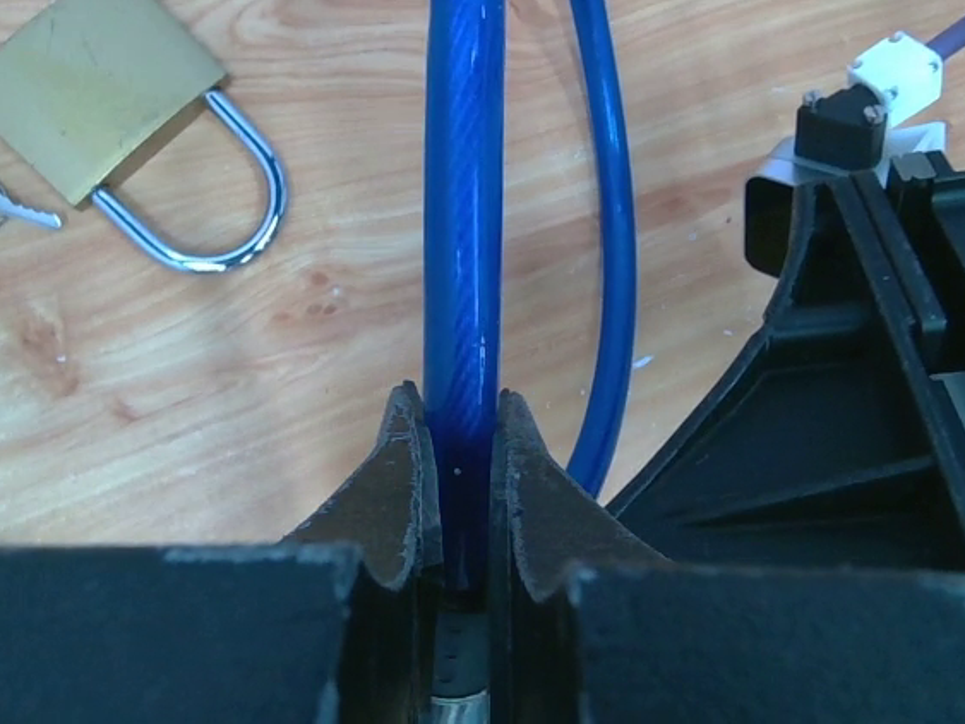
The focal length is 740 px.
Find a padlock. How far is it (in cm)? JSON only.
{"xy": [101, 79], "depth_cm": 23.5}
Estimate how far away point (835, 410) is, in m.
0.146
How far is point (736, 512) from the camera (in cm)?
13.6
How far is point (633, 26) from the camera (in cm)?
29.3
